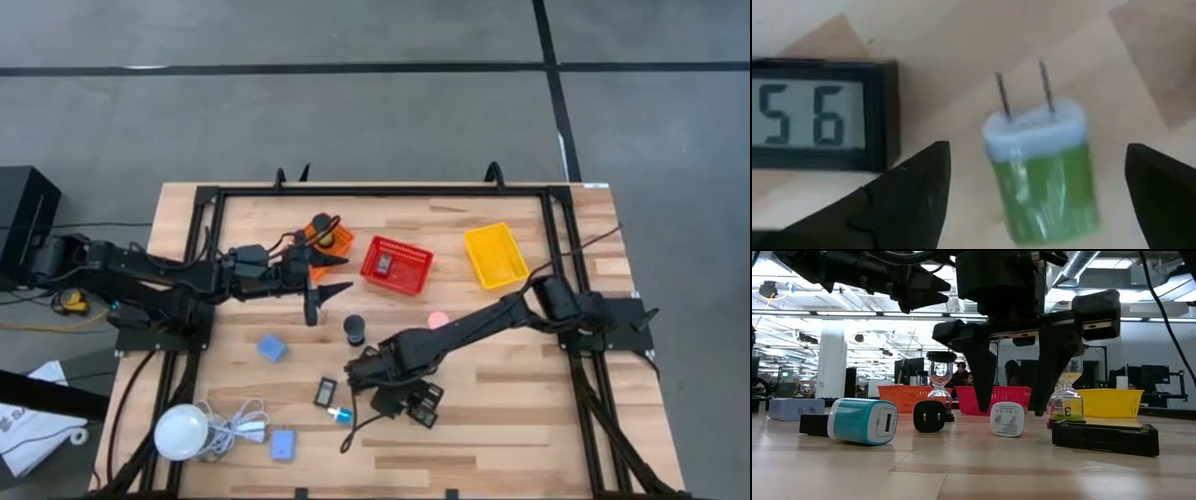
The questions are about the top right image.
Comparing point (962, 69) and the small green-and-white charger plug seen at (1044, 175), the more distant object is point (962, 69).
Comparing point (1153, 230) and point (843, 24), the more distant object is point (843, 24).
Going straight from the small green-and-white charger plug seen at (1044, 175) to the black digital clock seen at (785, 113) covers 8 cm.
